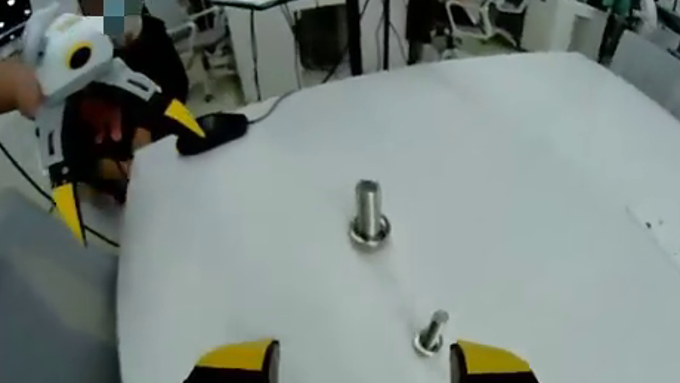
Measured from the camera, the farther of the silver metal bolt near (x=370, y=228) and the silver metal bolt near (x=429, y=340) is the silver metal bolt near (x=370, y=228).
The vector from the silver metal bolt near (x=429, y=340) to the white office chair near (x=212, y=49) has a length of 260 centimeters.
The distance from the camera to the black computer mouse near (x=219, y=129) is 40 centimeters.
